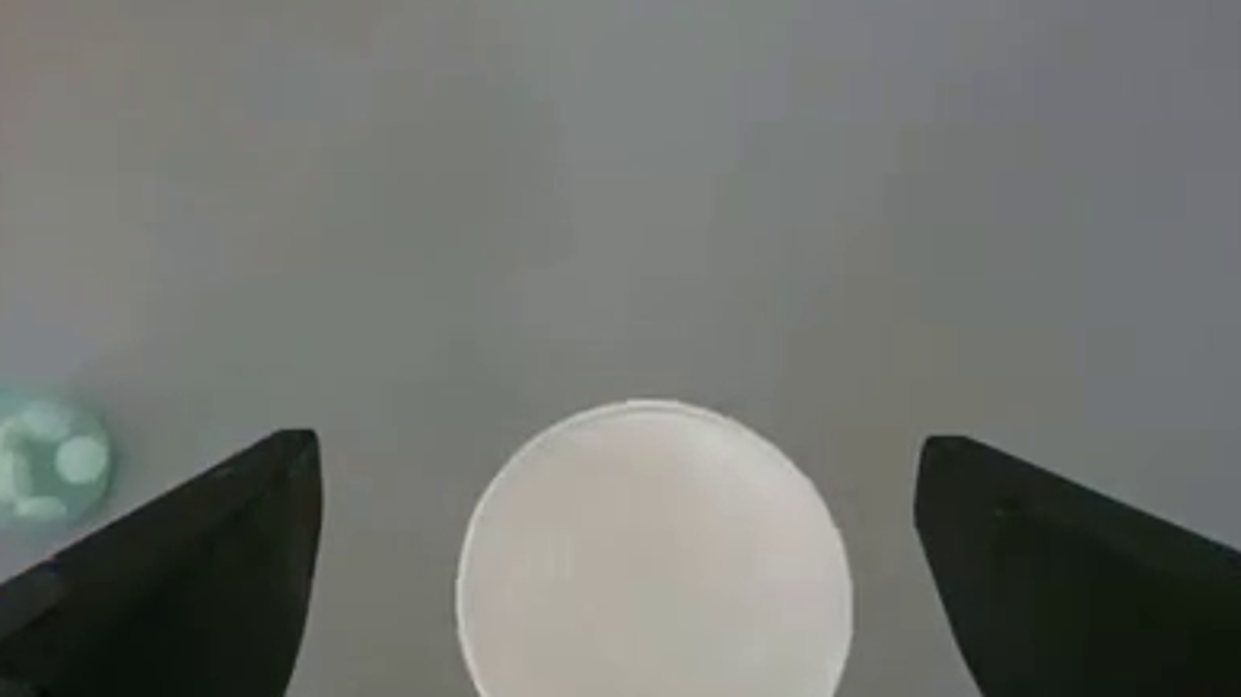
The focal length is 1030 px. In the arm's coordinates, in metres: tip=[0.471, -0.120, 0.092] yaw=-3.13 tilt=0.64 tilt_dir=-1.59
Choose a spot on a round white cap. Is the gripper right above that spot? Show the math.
Round white cap: at (653, 596)
Spot straight below the gripper: (620, 485)
Gap right in the image ≈ 0.004 m
Gap up in the image ≈ -0.012 m
Image right, in the arm's axes = (cos(yaw), sin(yaw)) = (cos(-3.13), sin(-3.13)) = (-1.000, -0.012)
Image up, in the arm's axes = (-sin(yaw), cos(yaw)) = (0.012, -1.000)
Move = gap right · image right + gap up · image up = 0.004 · (-1.000, -0.012) + (-0.012) · (0.012, -1.000) = (-0.004, 0.012) m
Target = tip + move = (0.471, -0.120) + (-0.004, 0.012) = (0.467, -0.108) m
Distance to move = √((-0.004)² + 0.012²) = 0.013 m
Lined up (within 0.02 m)? 0.013 < 0.02, so yes
